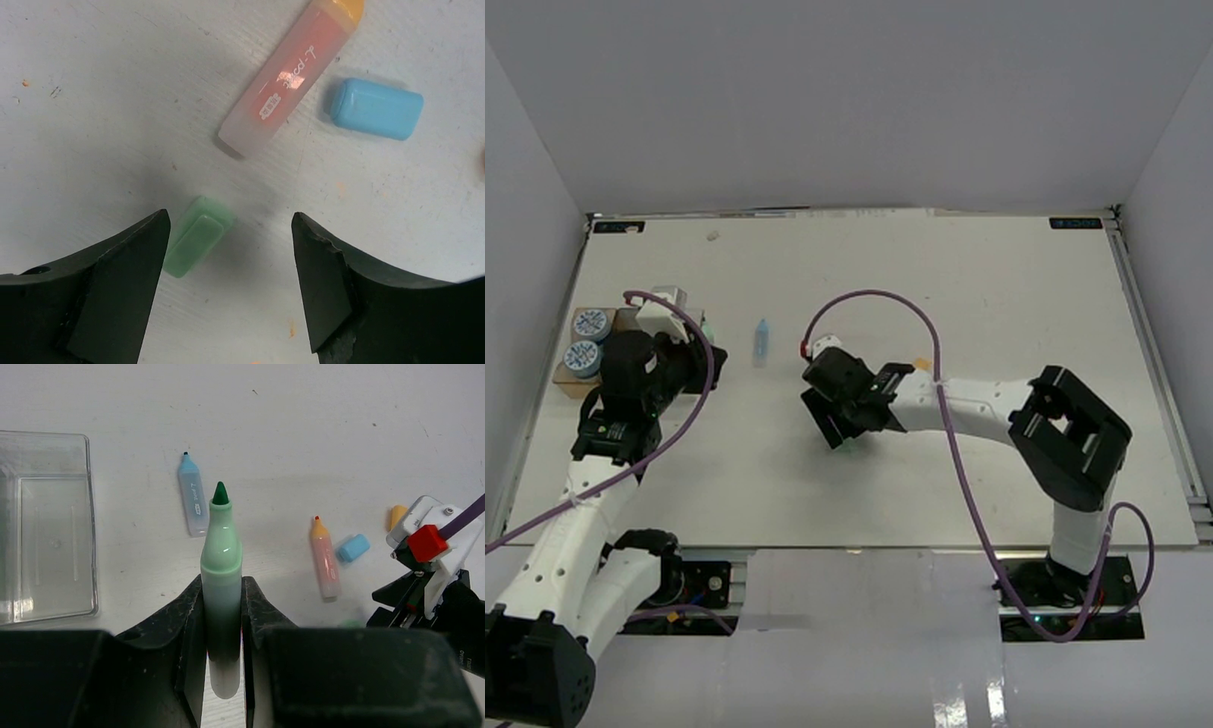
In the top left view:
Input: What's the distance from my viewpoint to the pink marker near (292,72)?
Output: Its depth is about 5.3 inches.
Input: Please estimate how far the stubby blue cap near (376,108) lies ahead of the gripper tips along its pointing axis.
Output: 1.4 inches along the approach axis.
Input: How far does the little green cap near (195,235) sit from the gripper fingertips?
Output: roughly 0.8 inches
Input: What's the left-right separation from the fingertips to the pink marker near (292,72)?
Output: Approximately 1.1 inches right.
